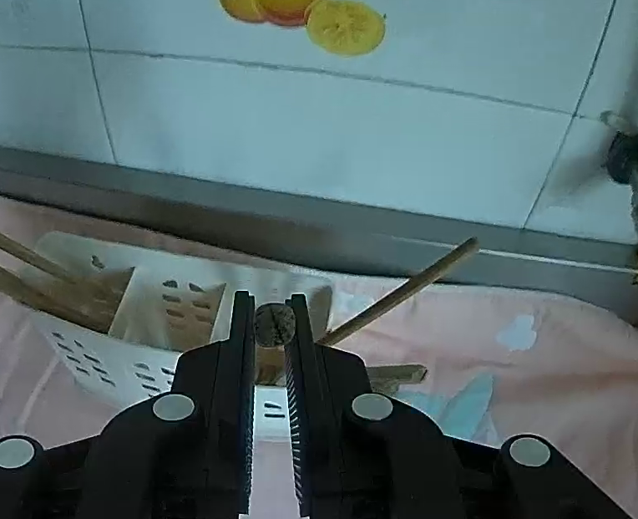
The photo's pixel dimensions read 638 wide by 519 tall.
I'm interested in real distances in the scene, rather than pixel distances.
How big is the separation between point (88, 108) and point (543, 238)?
36.8 cm

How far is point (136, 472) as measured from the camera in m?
0.068

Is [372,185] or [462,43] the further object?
[372,185]

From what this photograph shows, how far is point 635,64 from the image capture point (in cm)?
25.8

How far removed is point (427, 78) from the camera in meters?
0.295

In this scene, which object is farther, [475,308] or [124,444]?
[475,308]

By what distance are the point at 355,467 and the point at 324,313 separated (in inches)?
8.91

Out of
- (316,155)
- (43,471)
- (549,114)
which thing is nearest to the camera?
(43,471)

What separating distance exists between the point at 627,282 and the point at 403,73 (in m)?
0.260

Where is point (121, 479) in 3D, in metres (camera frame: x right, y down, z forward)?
(-0.027, 0.033, 0.066)

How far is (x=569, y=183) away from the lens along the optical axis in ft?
1.117

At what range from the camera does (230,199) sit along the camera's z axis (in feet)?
1.266

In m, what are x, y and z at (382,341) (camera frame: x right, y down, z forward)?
(0.055, 0.071, 0.440)

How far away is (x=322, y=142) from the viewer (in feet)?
1.140

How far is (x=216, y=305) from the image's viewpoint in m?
0.337

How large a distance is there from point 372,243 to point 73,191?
0.249 meters

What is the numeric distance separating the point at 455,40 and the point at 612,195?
17.9 cm

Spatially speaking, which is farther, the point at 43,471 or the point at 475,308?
the point at 475,308

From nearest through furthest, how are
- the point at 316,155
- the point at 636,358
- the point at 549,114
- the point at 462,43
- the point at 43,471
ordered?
the point at 43,471 < the point at 462,43 < the point at 549,114 < the point at 316,155 < the point at 636,358

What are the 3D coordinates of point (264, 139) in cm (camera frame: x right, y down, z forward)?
(-3.8, -8.4, 35.3)

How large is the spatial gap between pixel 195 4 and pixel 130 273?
0.180m

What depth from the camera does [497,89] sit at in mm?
292

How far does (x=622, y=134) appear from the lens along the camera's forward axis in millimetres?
297
